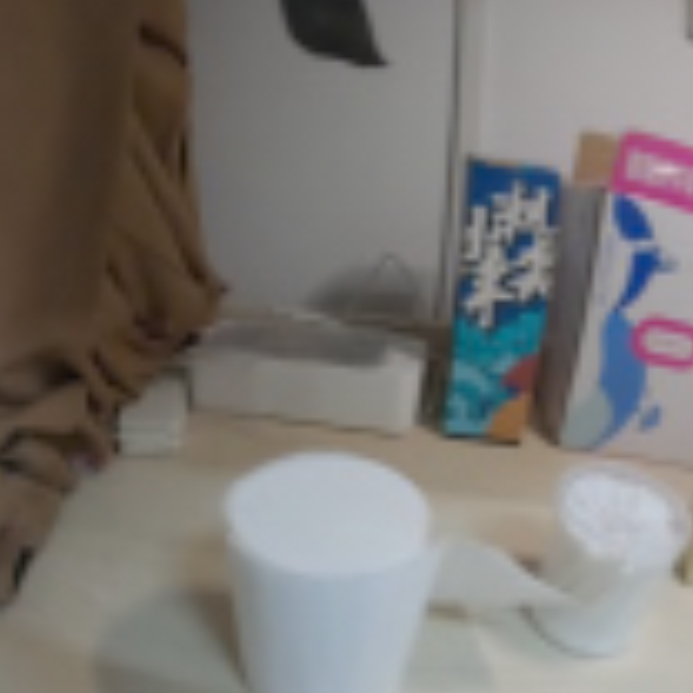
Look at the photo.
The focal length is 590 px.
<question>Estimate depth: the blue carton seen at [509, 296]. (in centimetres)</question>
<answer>43.6 centimetres.</answer>
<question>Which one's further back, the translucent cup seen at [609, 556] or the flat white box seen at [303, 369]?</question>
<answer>The flat white box.</answer>
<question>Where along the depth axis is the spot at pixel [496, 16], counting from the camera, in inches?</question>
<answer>20.6 inches.</answer>
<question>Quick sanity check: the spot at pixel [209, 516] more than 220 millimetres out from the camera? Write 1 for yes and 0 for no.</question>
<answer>1</answer>
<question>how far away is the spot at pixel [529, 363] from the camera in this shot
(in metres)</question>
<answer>0.453 metres.</answer>
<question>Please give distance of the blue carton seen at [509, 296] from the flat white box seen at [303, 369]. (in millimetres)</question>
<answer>177 millimetres.</answer>
